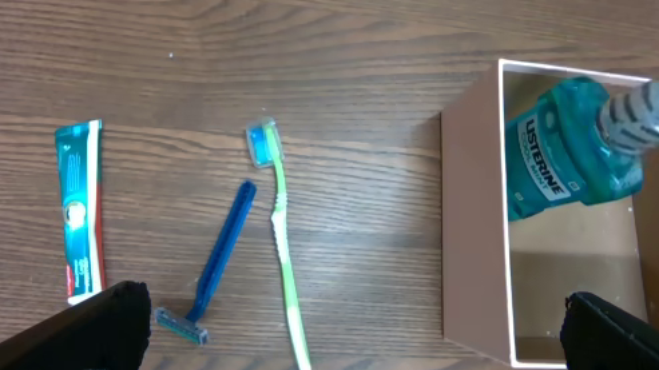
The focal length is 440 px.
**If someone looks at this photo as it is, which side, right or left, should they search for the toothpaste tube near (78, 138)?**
Left.

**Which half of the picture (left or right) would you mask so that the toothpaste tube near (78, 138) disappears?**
Left.

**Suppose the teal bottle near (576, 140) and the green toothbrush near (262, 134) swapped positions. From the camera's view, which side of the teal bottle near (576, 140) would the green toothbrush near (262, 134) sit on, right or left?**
Right.

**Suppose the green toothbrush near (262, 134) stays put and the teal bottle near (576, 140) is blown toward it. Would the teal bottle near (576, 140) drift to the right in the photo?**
No.

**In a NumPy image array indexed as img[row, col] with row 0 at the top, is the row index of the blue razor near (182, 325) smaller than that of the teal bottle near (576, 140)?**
No.

